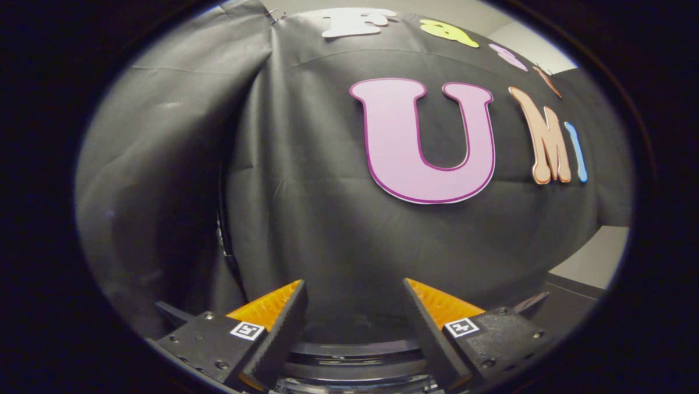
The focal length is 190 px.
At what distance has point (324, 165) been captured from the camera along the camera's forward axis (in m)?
0.325

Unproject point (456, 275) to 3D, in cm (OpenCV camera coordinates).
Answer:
(20.8, 17.5, 30.0)

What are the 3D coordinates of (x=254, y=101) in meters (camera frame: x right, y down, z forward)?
(-0.213, -0.245, 0.333)

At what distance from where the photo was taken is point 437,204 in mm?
308

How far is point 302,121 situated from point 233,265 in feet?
1.192

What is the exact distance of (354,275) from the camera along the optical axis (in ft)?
1.024

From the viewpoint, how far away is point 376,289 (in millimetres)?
308

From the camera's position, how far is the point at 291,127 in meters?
0.332

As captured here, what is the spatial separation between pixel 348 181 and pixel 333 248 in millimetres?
134

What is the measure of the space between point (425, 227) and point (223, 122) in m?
0.452

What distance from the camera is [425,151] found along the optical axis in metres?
0.312

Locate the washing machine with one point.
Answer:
(354,361)

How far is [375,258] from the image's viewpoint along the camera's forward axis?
1.020ft

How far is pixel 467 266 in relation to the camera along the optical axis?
30.0cm

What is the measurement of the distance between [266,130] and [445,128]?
345 mm
